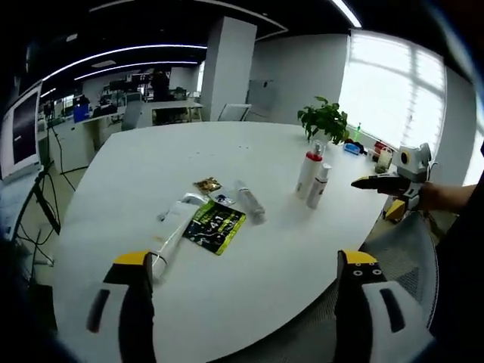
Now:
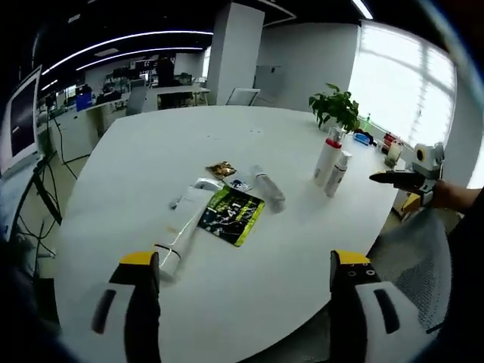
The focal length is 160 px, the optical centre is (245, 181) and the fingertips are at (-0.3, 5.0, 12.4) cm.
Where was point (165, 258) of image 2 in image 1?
[153, 262]
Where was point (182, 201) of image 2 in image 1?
[170, 214]
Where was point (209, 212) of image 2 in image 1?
[193, 224]
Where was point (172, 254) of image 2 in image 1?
[159, 260]
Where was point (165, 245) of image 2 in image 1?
[154, 252]
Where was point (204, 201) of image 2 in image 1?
[189, 214]
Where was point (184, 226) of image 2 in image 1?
[169, 236]
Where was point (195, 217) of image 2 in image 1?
[180, 228]
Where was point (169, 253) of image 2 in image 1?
[157, 259]
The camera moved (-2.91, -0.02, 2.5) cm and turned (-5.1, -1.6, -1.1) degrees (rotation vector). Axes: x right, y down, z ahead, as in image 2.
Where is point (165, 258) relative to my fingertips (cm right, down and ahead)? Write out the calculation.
In image 1: (153, 262)
Lens distortion: too large to triangulate
Estimated depth ≈ 18.0 cm
Right of the camera ≈ -10.8 cm
Down from the camera ≈ 10.5 cm
Offset = (right, down, depth) - fingertips = (-10.8, 10.5, 18.0) - (-0.3, 5.0, 12.4) = (-10.5, 5.5, 5.6) cm
Would the fingertips close on that exact spot? no
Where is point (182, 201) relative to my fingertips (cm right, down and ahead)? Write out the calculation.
In image 1: (170, 214)
Lens distortion: small
Without the rotation = (170, 214) rotated by (5.1, 1.6, 1.1) degrees = (176, 198)
Disparity in x = 176 - 182 = -6 px, too small to triangulate
Estimated depth ≈ 28.2 cm
Right of the camera ≈ -11.7 cm
Down from the camera ≈ 3.8 cm
Offset = (right, down, depth) - fingertips = (-11.7, 3.8, 28.2) - (-0.3, 5.0, 12.4) = (-11.4, -1.2, 15.8) cm
Would the fingertips close on that exact spot? no
